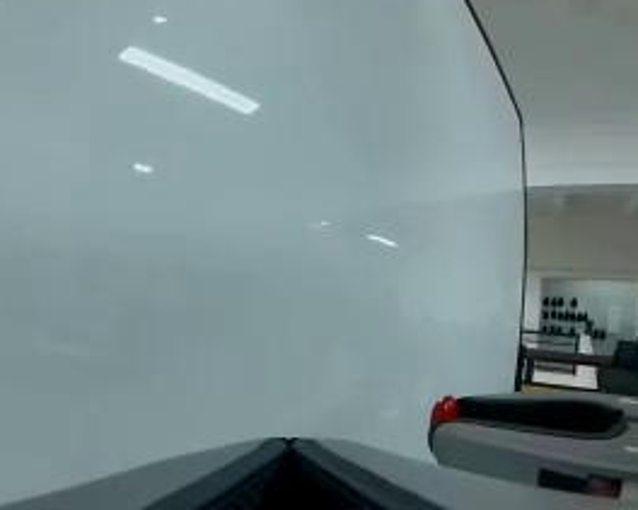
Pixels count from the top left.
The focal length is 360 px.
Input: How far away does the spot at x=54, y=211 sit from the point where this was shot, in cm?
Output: 9.6 cm or so.
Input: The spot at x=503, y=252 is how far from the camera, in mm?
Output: Its depth is about 592 mm.
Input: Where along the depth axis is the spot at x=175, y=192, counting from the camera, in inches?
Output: It's 5.1 in away.
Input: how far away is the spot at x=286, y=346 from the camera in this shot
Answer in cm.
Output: 17.9 cm, roughly.
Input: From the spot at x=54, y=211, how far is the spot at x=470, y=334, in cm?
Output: The distance is about 44.9 cm.
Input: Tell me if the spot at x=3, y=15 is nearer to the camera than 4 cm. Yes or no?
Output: no
